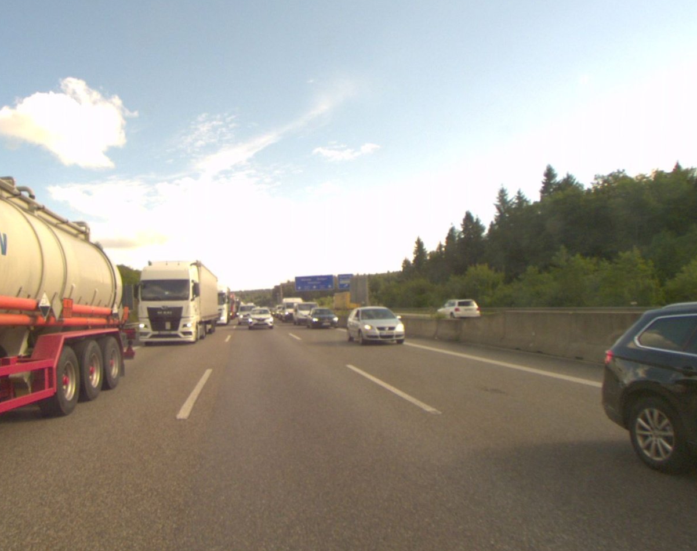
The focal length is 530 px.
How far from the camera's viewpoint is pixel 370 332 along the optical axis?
2036 cm

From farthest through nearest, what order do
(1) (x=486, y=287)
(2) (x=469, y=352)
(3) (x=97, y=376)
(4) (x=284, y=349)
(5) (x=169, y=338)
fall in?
(1) (x=486, y=287) > (5) (x=169, y=338) > (4) (x=284, y=349) > (2) (x=469, y=352) > (3) (x=97, y=376)

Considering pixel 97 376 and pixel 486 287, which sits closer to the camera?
pixel 97 376

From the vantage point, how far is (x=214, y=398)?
9415 millimetres

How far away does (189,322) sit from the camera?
2220 centimetres

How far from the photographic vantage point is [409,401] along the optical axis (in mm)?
9067

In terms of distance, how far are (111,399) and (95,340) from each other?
1.40 m

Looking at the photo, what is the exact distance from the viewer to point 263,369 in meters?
13.7

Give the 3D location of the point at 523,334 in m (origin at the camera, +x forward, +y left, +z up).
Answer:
(17.16, -4.98, -1.86)

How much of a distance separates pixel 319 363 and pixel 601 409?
989 centimetres

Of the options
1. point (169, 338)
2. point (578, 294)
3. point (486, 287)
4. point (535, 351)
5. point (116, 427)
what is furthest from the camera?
point (486, 287)

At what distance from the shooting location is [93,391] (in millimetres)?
8527

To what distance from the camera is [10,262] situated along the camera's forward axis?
5.90 metres

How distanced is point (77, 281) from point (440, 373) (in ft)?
26.8

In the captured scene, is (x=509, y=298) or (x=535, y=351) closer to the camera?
(x=535, y=351)

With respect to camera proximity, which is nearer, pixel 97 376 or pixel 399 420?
pixel 399 420

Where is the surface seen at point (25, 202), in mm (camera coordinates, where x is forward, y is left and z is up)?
(7697, 5185, 1187)

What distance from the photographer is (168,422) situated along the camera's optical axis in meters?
7.32

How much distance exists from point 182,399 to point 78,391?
2.04 meters

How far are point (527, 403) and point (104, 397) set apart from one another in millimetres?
7559

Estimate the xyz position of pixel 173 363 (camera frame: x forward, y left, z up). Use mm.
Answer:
(15550, 5534, -2735)

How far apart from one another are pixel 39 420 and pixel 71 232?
376cm

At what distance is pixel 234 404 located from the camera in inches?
343
